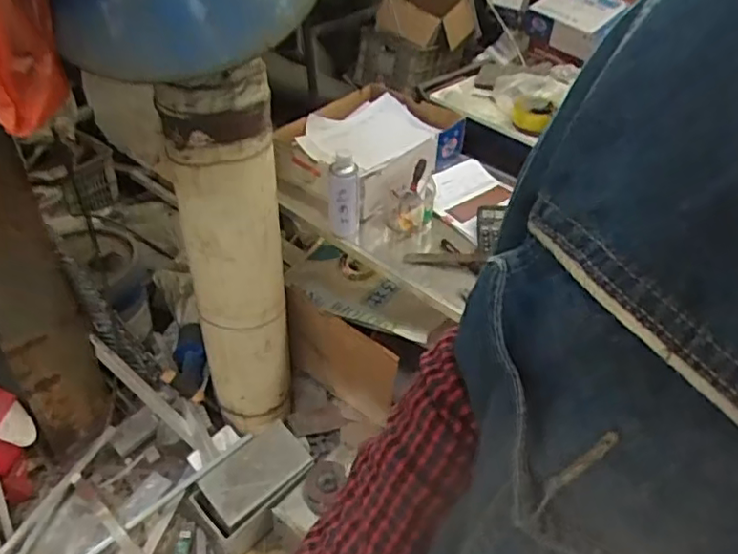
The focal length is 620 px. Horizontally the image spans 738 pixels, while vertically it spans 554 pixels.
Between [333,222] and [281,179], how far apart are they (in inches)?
7.83

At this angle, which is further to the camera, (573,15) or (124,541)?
(573,15)

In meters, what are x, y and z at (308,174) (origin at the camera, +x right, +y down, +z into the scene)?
(-0.137, -0.234, 1.405)

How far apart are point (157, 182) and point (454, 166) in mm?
1125

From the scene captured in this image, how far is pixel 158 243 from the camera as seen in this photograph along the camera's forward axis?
1.86 metres

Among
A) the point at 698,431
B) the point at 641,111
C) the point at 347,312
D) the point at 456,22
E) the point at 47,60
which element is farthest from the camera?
the point at 456,22

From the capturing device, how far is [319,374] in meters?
1.57

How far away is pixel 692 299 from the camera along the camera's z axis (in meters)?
0.17

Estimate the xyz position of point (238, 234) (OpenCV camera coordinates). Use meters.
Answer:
(-0.253, -0.082, 1.191)

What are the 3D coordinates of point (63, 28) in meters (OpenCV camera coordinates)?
(-0.457, -0.372, 0.922)

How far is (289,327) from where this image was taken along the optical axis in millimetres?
1488

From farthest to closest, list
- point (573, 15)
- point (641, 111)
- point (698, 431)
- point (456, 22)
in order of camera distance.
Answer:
point (456, 22), point (573, 15), point (641, 111), point (698, 431)

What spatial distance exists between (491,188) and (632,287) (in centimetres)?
134.4

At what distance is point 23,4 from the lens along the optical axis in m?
0.87

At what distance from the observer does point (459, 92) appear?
1.68 m

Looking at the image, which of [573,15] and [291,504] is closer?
[291,504]

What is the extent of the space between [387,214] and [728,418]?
1.24 metres

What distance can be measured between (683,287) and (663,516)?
64 millimetres

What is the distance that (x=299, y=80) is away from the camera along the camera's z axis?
224.5 centimetres

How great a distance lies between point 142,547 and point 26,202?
0.81m

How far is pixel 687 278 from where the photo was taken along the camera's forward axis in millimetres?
177

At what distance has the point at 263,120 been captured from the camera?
1.09 meters

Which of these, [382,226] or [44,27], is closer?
[44,27]
